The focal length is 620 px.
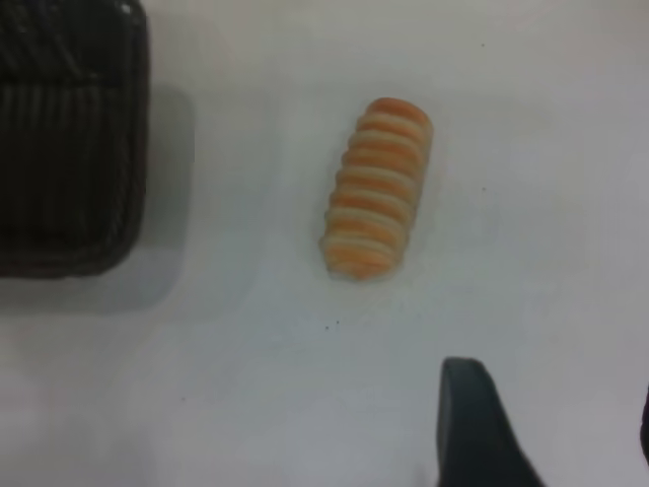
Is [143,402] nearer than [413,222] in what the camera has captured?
Yes

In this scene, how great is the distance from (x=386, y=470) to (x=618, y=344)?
18.4cm

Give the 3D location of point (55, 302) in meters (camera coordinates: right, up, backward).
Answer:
(-0.196, -0.040, -0.462)

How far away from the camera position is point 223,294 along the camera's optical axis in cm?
45.9

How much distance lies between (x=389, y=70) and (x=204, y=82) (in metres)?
0.159

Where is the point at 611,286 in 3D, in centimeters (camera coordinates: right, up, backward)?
(21.1, -2.8, -45.0)

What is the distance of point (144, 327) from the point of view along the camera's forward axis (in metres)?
0.453

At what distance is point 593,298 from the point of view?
447 mm

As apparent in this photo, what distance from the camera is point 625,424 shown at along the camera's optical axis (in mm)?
415

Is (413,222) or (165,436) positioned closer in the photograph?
(165,436)

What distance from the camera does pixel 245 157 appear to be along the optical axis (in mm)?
502

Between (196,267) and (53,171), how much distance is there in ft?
0.471

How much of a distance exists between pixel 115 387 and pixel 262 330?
0.359 ft

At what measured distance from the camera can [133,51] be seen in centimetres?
43.1

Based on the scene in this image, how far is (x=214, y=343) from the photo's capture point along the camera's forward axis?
0.446m

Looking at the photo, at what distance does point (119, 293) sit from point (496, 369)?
279mm

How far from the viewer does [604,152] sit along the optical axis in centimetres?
49.0

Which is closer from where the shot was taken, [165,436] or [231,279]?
[165,436]

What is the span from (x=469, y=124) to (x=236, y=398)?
28.3 centimetres

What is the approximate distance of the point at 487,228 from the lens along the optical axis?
0.470 meters

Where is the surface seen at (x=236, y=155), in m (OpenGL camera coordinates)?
(-0.067, 0.076, -0.503)
